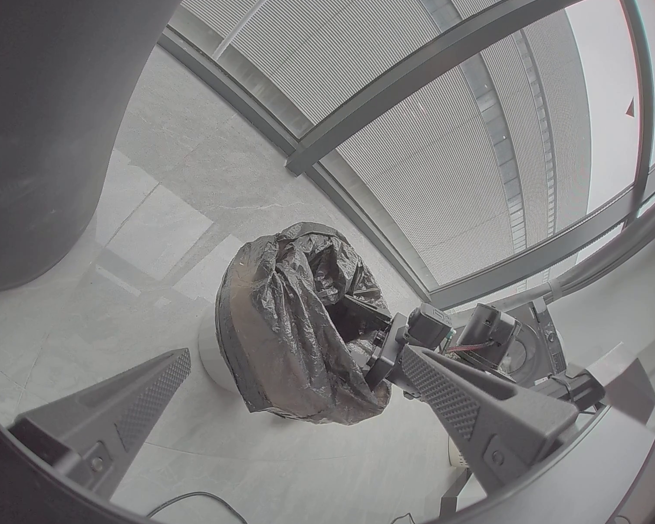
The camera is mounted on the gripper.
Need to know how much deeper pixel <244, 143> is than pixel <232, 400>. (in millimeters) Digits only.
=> 282
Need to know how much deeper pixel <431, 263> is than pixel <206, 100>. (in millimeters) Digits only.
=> 899
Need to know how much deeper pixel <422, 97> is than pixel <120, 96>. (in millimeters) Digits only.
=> 575
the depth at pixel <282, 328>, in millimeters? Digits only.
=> 176
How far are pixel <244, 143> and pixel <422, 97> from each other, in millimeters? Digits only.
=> 672
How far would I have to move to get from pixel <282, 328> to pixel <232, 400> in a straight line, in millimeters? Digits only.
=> 269
